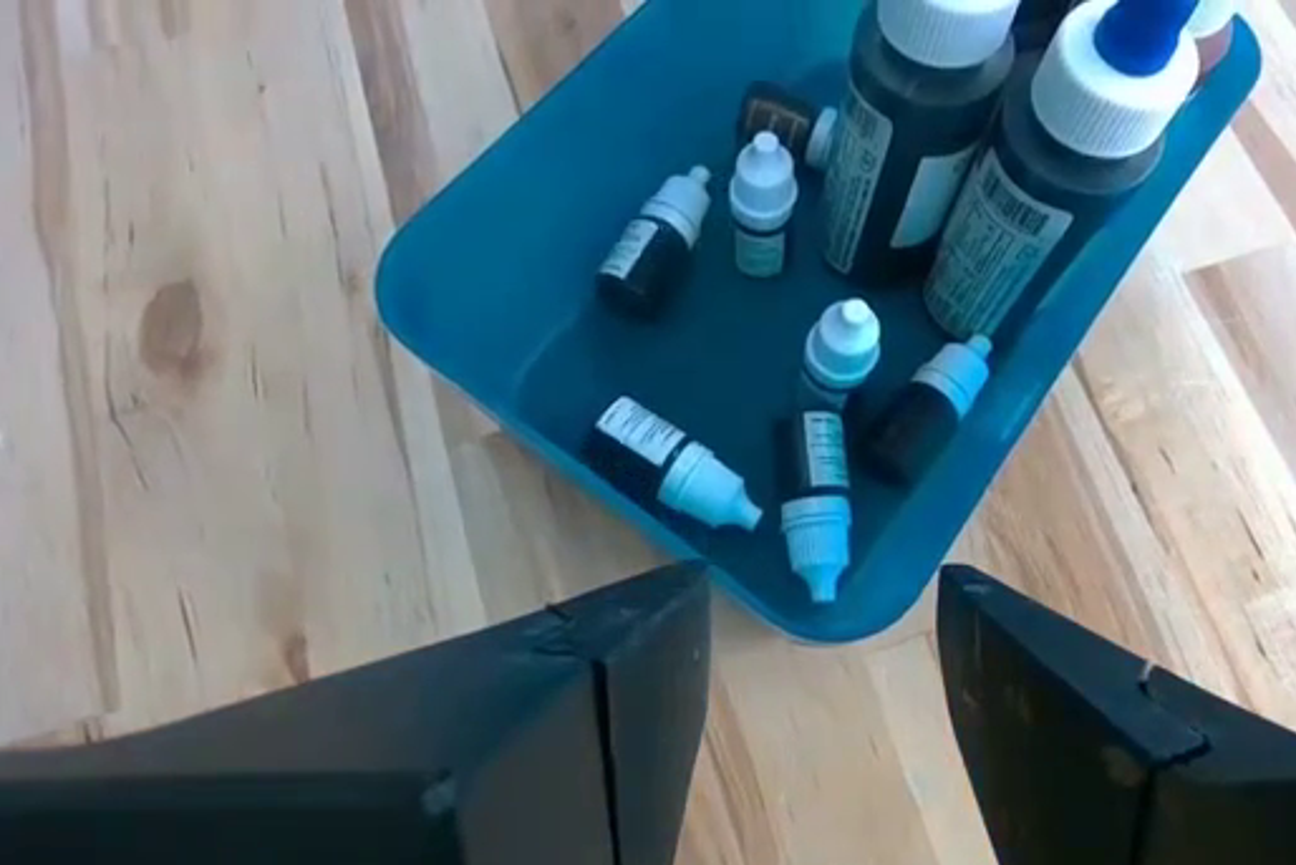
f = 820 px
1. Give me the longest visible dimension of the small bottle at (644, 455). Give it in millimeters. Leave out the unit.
47
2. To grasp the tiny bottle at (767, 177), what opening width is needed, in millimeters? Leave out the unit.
17
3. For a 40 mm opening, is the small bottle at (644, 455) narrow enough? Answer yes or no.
Yes.
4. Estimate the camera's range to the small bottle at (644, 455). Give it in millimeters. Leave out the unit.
200
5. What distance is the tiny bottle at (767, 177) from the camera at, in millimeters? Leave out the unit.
204
